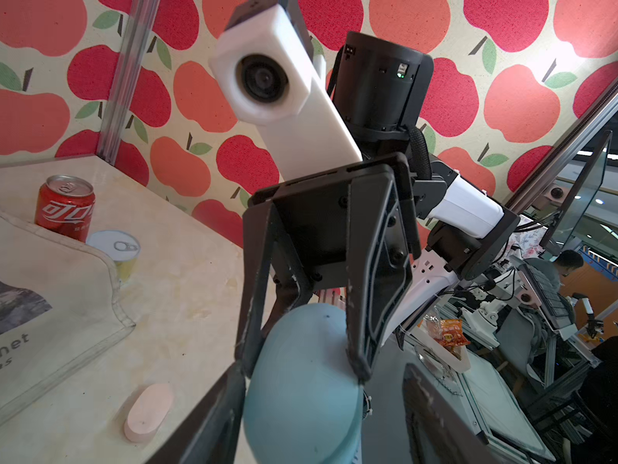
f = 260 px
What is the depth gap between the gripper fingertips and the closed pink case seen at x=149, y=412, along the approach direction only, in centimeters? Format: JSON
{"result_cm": 13.0}
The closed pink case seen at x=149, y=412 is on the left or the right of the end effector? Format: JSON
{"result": "left"}
